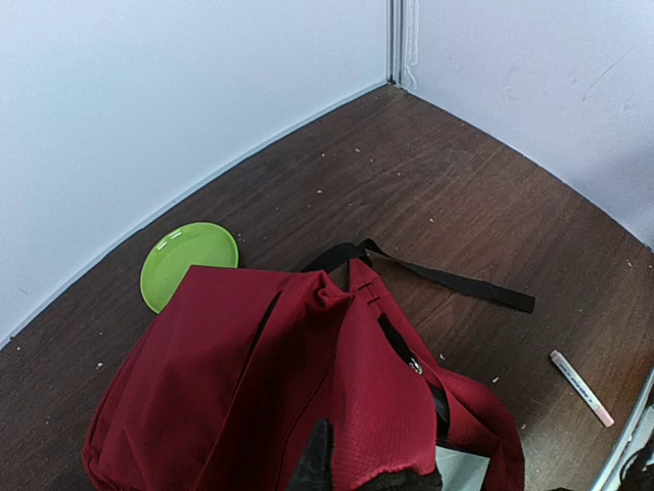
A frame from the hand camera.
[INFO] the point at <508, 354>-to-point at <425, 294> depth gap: 2 in.
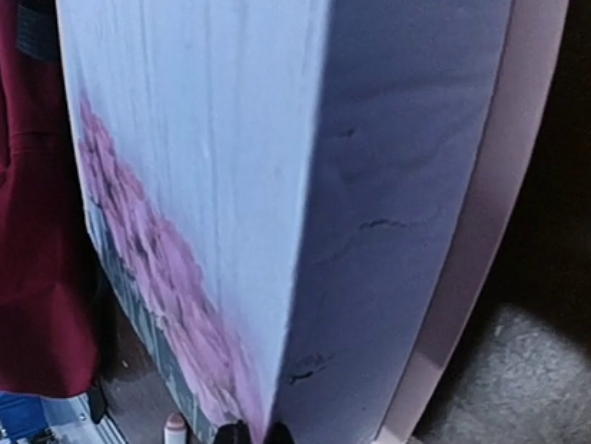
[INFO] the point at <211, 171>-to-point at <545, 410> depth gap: 1 in.
